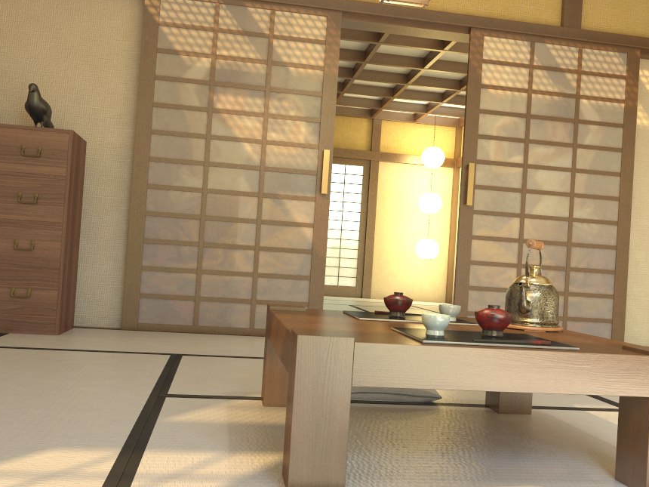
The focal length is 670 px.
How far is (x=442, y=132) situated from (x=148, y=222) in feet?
24.6

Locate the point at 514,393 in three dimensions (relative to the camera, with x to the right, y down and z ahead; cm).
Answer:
(71, 56, 248)

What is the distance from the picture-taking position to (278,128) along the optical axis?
4.56 metres

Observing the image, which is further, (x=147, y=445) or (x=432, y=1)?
(x=432, y=1)

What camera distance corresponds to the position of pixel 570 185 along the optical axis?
4879 mm

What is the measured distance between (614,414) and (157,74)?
134 inches

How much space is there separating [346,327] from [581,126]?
3714 mm

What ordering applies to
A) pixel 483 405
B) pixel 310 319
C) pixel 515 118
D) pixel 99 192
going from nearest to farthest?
pixel 310 319 → pixel 483 405 → pixel 99 192 → pixel 515 118

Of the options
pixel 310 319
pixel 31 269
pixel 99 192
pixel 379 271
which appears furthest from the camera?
pixel 379 271

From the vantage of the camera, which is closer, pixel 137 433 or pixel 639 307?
pixel 137 433

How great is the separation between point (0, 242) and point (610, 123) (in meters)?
4.20

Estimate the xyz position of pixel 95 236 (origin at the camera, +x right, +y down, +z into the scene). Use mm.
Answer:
(-1525, -45, 4465)

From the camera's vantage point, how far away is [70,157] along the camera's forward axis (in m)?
3.89

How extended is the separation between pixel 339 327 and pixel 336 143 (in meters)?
9.09

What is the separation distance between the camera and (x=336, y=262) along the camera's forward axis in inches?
422

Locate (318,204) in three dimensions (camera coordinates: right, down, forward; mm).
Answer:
(-39, -268, 4586)

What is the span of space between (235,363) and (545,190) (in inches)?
109

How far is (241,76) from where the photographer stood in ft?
14.9

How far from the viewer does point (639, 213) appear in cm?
507

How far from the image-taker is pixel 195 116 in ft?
14.7

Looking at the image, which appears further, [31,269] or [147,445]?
[31,269]

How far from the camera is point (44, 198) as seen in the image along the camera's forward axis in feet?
12.7

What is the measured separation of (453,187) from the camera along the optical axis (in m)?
10.9
